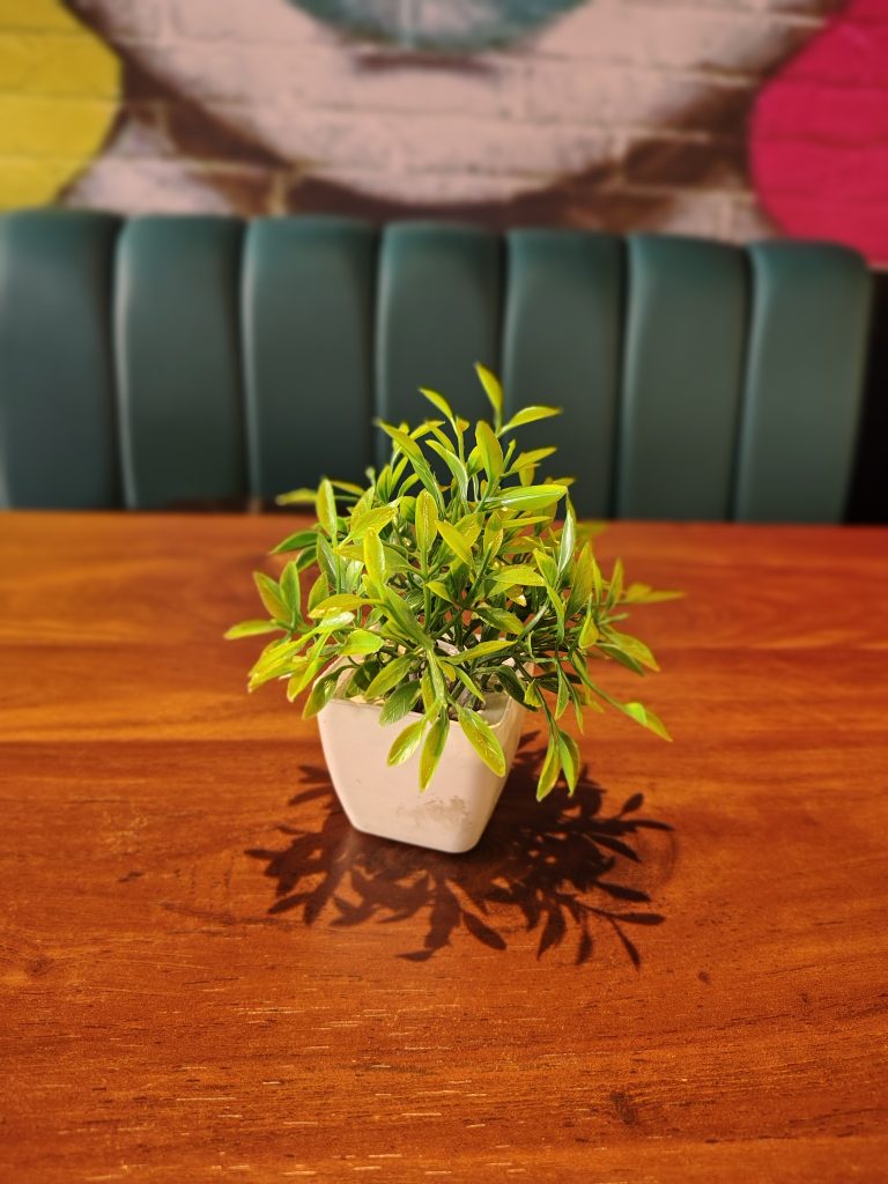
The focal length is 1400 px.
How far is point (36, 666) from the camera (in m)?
0.753
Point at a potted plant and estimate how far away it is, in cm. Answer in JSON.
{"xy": [446, 626], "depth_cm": 53.9}
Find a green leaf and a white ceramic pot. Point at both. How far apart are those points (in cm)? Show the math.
Green leaf: at (433, 749), depth ≈ 51.3 cm
White ceramic pot: at (400, 783), depth ≈ 56.8 cm
Offset across the image ≈ 2.4 cm
Depth offset = 56.8 - 51.3 = 5.5 cm
Total distance = sqrt(offset across the image^2 + depth offset^2) = sqrt(2.4^2 + 5.5^2) = 6.0 cm
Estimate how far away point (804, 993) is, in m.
0.528
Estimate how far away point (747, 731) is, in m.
0.704
